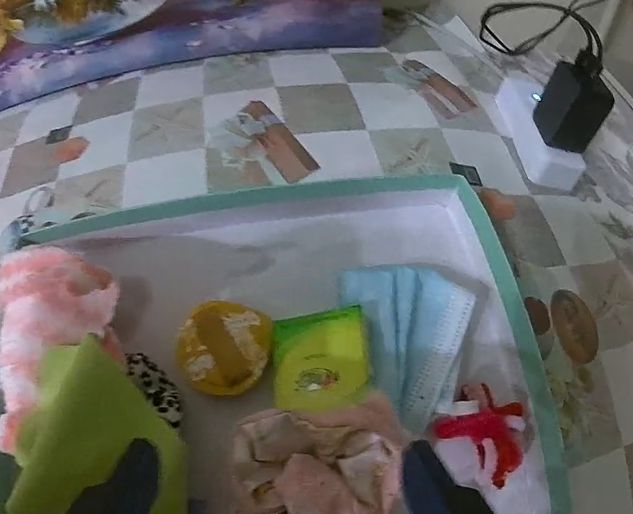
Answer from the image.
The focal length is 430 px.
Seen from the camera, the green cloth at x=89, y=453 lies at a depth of 13 centimeters.
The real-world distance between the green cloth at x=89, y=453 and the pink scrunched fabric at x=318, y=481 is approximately 9 centimeters.
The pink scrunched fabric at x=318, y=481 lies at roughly 15 centimeters from the camera.
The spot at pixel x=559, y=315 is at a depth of 25 centimeters.
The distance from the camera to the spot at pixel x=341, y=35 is 39 centimeters.
